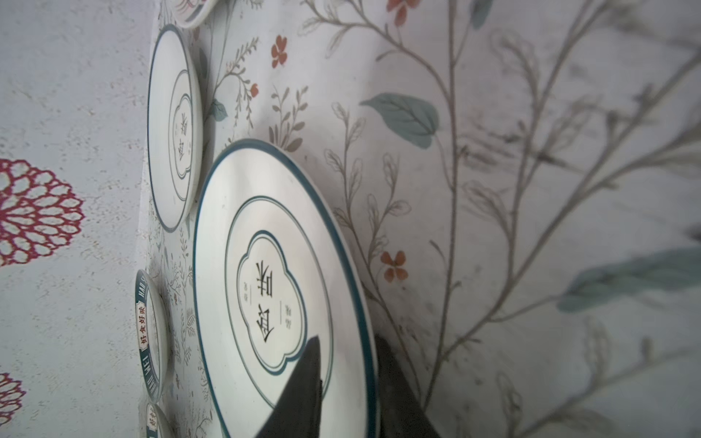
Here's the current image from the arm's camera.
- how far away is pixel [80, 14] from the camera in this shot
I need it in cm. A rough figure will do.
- 31 cm
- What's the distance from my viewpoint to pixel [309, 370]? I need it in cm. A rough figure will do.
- 7 cm
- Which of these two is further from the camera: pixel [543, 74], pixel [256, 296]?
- Pixel [256, 296]
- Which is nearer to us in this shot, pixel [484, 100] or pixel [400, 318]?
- Pixel [484, 100]
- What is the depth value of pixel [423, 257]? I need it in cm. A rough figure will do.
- 8 cm
